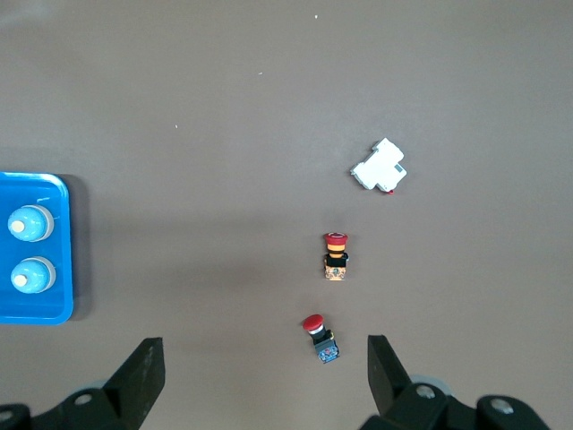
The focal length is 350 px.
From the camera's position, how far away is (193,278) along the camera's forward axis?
0.617 metres

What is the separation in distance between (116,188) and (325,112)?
38.3 centimetres

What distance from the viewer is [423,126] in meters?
0.580

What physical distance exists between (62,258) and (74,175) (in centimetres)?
14.5

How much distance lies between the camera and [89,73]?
57.9cm

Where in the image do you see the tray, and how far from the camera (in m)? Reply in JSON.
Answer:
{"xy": [58, 268], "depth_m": 0.615}

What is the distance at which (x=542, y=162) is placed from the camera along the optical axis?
1.912 ft

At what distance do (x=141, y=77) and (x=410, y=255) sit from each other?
551mm

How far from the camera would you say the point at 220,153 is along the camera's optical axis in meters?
0.591

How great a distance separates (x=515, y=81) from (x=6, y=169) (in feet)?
2.885

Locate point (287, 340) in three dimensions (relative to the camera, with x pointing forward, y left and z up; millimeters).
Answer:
(628, 1, -226)

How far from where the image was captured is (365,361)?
630 mm

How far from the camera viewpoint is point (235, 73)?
22.63 inches

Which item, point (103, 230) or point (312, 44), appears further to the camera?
point (103, 230)

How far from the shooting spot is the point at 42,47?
575mm

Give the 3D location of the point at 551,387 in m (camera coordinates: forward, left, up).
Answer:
(0.629, -0.480, -0.313)
